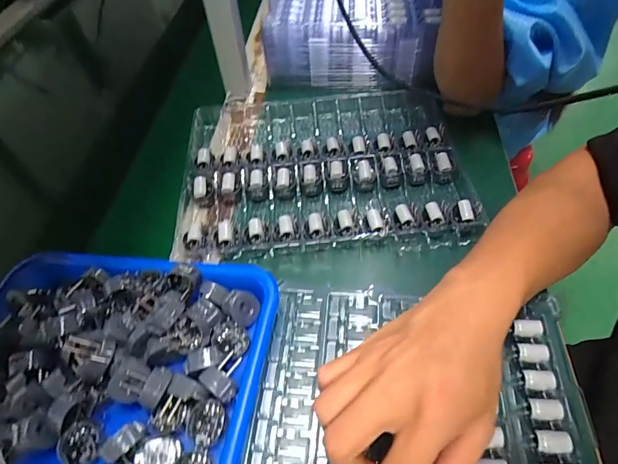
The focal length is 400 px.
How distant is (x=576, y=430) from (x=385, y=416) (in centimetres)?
14.7

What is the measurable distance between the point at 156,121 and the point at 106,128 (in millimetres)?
150

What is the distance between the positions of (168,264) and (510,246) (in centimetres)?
26.8

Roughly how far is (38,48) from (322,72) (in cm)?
73.0

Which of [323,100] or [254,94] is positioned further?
[254,94]

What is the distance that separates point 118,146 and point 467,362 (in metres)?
1.147

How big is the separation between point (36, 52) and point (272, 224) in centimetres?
84.8

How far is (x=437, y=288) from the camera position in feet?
0.868

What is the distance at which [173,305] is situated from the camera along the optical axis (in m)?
0.302

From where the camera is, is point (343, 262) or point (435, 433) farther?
point (343, 262)

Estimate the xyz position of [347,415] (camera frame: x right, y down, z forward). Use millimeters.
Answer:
(21, 98, 211)

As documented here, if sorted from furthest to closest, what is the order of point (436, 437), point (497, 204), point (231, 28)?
point (497, 204)
point (231, 28)
point (436, 437)

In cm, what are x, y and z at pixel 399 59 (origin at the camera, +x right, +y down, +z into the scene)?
(11.2, -21.1, 48.0)

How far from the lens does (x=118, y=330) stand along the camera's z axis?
0.304 m

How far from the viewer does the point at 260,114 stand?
19.37 inches

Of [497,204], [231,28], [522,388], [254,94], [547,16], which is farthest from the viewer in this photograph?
[497,204]

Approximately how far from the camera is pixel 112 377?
279mm

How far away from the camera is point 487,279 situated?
257mm

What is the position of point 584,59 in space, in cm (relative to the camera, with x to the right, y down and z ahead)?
(28.7, -17.9, 40.0)

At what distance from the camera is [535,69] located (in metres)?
0.385

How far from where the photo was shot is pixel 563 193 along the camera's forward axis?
312 mm

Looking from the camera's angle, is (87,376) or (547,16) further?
(547,16)

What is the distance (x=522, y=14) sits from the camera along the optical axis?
0.360 meters
